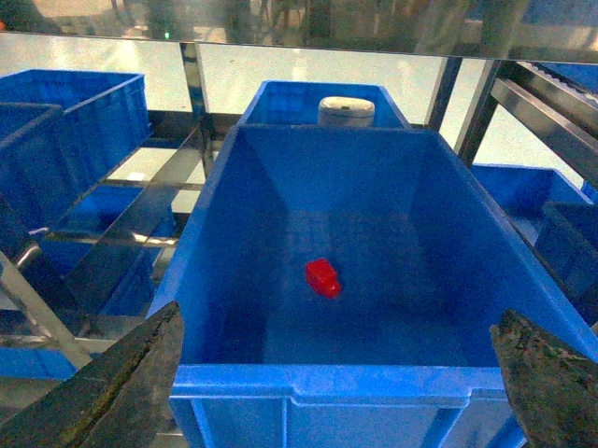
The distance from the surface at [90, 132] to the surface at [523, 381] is 87.0 centimeters.
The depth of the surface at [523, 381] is 8.7 centimeters.
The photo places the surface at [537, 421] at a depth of 8.4 centimeters.
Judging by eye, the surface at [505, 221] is 41.1 centimeters from the camera.
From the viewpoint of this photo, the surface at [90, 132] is 76.2 centimeters away.
